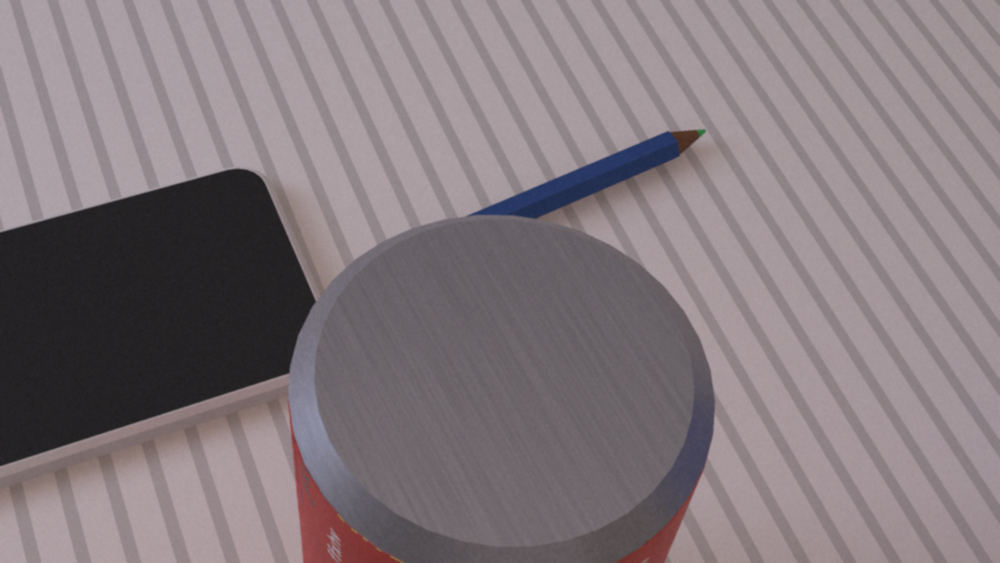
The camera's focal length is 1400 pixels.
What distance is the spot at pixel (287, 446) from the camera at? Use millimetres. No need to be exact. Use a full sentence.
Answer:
From where the picture was taken, the spot at pixel (287, 446) is about 339 mm away.
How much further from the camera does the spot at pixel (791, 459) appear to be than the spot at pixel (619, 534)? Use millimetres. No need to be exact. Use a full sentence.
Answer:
How much farther the spot at pixel (791, 459) is than the spot at pixel (619, 534) from the camera: 147 mm.
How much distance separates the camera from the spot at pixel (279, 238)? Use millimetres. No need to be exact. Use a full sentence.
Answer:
The photo places the spot at pixel (279, 238) at a depth of 364 mm.
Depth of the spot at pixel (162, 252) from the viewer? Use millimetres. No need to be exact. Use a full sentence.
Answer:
The spot at pixel (162, 252) appears at a camera distance of 358 mm.
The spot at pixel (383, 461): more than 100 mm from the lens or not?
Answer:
Yes
